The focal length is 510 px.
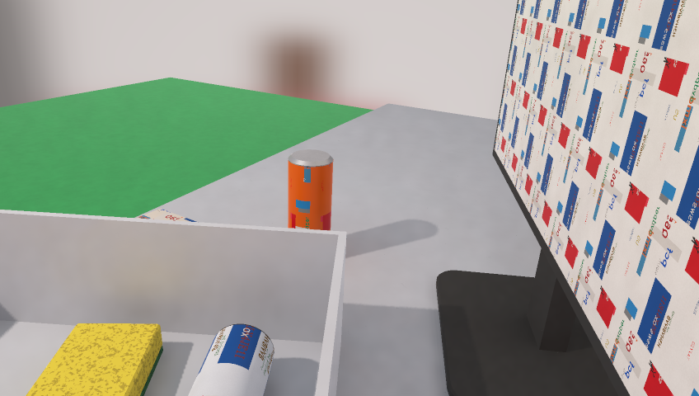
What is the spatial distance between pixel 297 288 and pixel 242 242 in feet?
0.218

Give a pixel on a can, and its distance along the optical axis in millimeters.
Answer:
(310, 190), 587 millimeters

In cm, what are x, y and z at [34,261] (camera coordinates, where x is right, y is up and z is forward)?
(-29.1, -5.9, 47.0)

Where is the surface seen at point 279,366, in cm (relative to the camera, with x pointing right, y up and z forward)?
(-6.3, -15.1, 45.7)

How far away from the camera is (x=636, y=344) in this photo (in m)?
0.286

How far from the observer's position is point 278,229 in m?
0.448

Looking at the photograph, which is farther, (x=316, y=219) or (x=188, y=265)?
(x=316, y=219)

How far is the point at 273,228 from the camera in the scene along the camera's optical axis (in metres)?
0.449

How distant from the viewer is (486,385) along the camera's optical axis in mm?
438

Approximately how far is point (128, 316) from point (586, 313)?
1.318ft

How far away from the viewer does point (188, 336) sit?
0.490 metres

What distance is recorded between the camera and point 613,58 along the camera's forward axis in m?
0.348

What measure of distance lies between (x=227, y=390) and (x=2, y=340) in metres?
0.261

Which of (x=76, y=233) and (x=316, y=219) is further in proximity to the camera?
(x=316, y=219)

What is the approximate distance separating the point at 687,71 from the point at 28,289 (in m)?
0.546

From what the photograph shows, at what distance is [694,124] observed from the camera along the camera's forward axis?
24.9 centimetres

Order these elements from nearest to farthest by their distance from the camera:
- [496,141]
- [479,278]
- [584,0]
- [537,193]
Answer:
[584,0] < [537,193] < [479,278] < [496,141]

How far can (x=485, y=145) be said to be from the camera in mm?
1147
